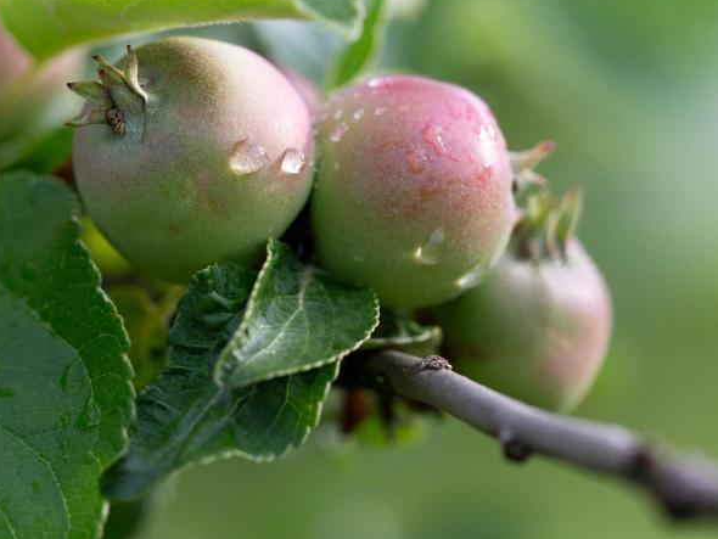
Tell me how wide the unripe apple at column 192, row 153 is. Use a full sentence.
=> The span of the unripe apple at column 192, row 153 from edge to edge is 2.9 centimeters.
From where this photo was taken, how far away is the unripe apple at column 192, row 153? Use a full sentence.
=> The unripe apple at column 192, row 153 appears at a camera distance of 23.2 centimeters.
